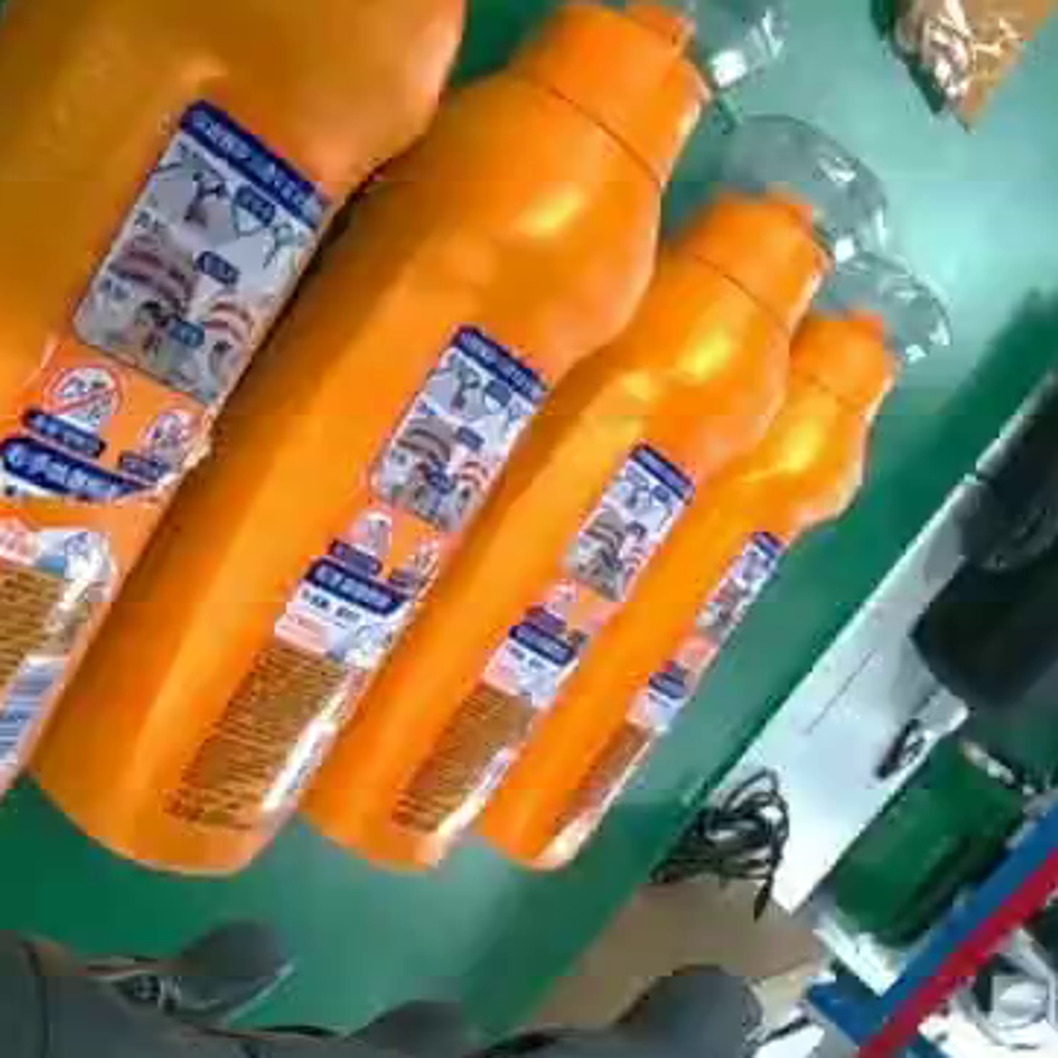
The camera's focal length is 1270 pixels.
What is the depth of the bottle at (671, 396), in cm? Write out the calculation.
Real size: about 28.9 cm
Edges: (354, 851), (844, 149)
Size in pixels = sqrt((844 - 354)^2 + (851 - 149)^2) = 856 px
Depth = focal length * real size / size in pixels = 1270 * 28.9 / 856 = 42.9 cm
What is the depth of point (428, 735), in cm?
43.4
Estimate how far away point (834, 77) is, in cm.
46.5
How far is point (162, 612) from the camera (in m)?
0.333
